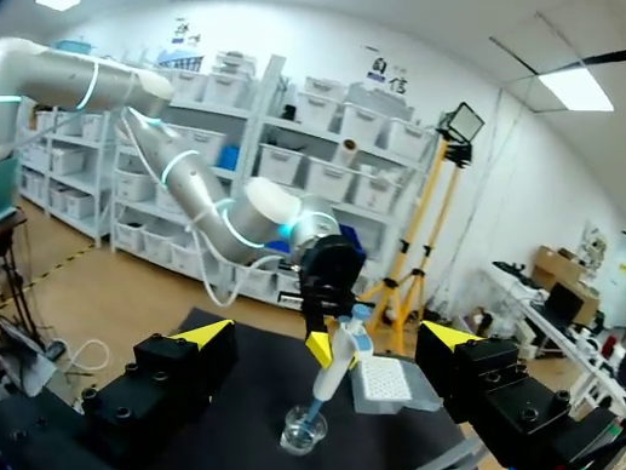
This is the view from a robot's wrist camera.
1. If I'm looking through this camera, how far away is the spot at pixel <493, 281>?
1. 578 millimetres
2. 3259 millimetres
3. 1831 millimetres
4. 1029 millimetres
3
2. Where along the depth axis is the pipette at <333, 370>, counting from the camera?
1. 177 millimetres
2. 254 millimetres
2
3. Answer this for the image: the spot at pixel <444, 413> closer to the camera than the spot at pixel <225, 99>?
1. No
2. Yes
2
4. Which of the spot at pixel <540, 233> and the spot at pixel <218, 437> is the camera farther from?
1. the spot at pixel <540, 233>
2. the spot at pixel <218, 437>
1
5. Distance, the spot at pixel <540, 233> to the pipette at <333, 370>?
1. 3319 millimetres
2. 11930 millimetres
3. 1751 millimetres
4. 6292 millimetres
1
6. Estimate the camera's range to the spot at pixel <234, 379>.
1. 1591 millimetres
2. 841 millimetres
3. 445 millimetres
3
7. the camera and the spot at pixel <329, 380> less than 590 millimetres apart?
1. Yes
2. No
1
